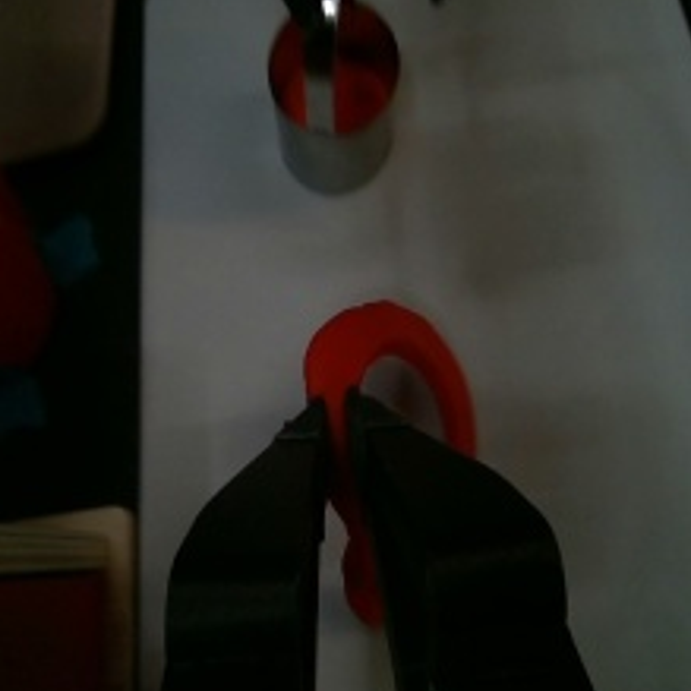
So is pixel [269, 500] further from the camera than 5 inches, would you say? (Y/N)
N
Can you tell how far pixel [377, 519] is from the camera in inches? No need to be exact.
5 inches
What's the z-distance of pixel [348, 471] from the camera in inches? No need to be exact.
5 inches
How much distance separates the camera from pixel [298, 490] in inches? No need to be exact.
4 inches
